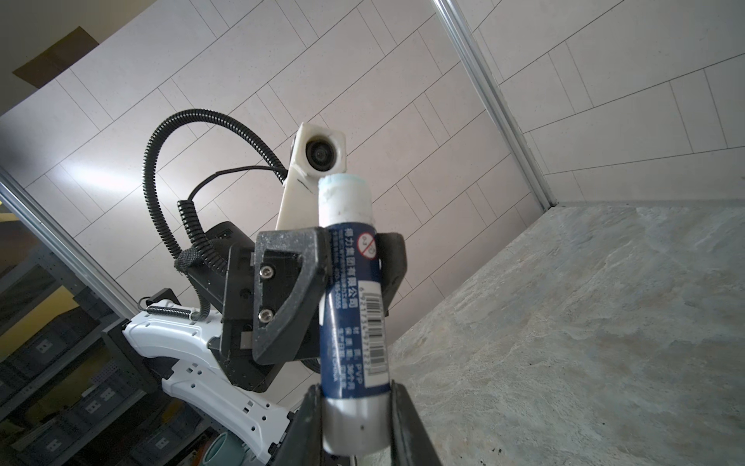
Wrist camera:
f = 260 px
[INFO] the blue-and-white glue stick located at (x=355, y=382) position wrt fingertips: Left: 0 millimeters, up: 14 millimeters and back: 4 millimeters.
